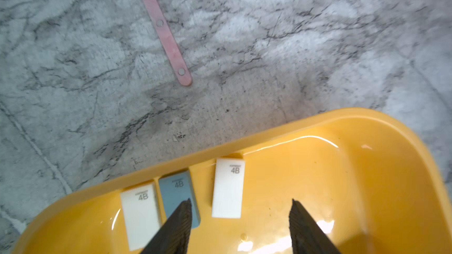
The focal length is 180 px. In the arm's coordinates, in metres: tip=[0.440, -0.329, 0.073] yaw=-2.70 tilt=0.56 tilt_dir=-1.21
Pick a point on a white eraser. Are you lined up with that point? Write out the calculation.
White eraser: at (228, 188)
Where the gripper would land: (234, 181)
Gap right in the image: about -0.005 m
Gap up in the image: about -0.005 m
Image right, in the arm's axes = (cos(yaw), sin(yaw)) = (cos(-2.70), sin(-2.70)) = (-0.904, -0.427)
Image up, in the arm's axes = (-sin(yaw), cos(yaw)) = (0.427, -0.904)
Move = gap right * image right + gap up * image up = -0.005 * (-0.904, -0.427) + (-0.005) * (0.427, -0.904) = (0.002, 0.007) m
Target = tip + move = (0.440, -0.329) + (0.002, 0.007) = (0.442, -0.322) m
Distance to move = sqrt(0.002^2 + 0.007^2) = 0.007 m
Lined up (within 0.02 m)? 0.007 < 0.02, so yes
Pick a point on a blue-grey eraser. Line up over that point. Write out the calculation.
Blue-grey eraser: at (177, 191)
Where the gripper would land: (234, 181)
Gap right in the image: about -0.046 m
Gap up in the image: about -0.007 m
Image right, in the arm's axes = (cos(yaw), sin(yaw)) = (cos(-2.70), sin(-2.70)) = (-0.904, -0.427)
Image up, in the arm's axes = (-sin(yaw), cos(yaw)) = (0.427, -0.904)
Move = gap right * image right + gap up * image up = -0.046 * (-0.904, -0.427) + (-0.007) * (0.427, -0.904) = (0.039, 0.026) m
Target = tip + move = (0.440, -0.329) + (0.039, 0.026) = (0.479, -0.303) m
Distance to move = sqrt(0.039^2 + 0.026^2) = 0.047 m
Already lined up (within 0.02 m)? 0.047 >= 0.02, so no
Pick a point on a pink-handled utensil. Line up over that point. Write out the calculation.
Pink-handled utensil: at (158, 20)
Where the gripper would land: (234, 181)
Gap right in the image: about -0.066 m
Gap up in the image: about 0.129 m
Image right, in the arm's axes = (cos(yaw), sin(yaw)) = (cos(-2.70), sin(-2.70)) = (-0.904, -0.427)
Image up, in the arm's axes = (-sin(yaw), cos(yaw)) = (0.427, -0.904)
Move = gap right * image right + gap up * image up = -0.066 * (-0.904, -0.427) + 0.129 * (0.427, -0.904) = (0.115, -0.088) m
Target = tip + move = (0.440, -0.329) + (0.115, -0.088) = (0.555, -0.417) m
Distance to move = sqrt(0.115^2 + (-0.088)^2) = 0.145 m
Already lined up (within 0.02 m)? 0.145 >= 0.02, so no
